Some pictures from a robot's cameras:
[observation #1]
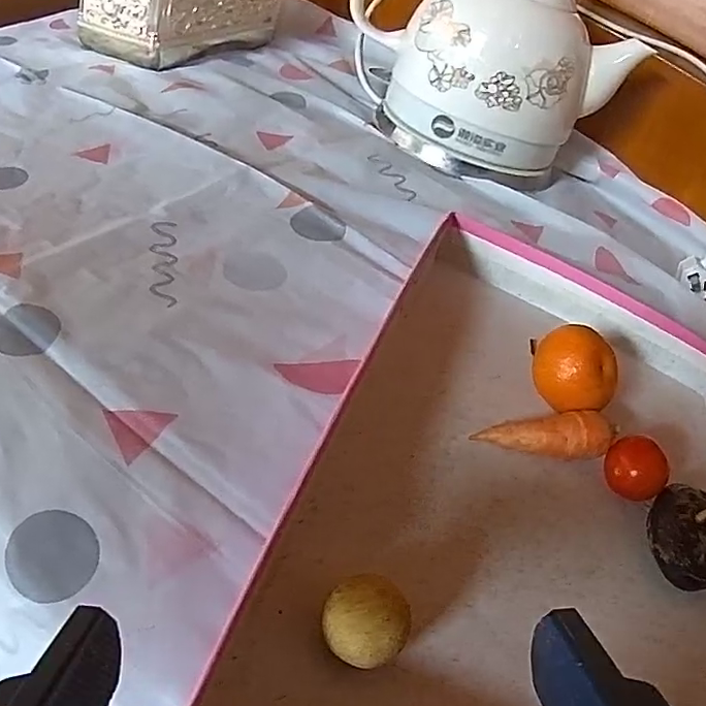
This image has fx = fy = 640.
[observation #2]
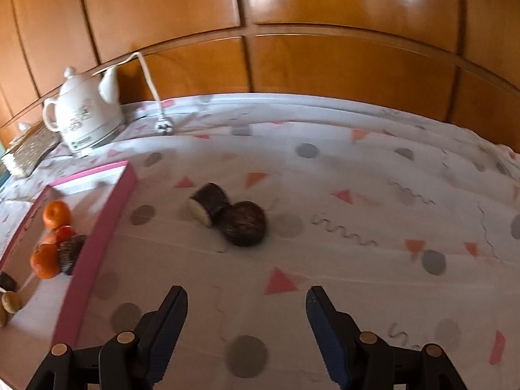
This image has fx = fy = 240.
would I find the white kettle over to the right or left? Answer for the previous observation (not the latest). right
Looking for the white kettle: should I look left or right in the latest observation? left
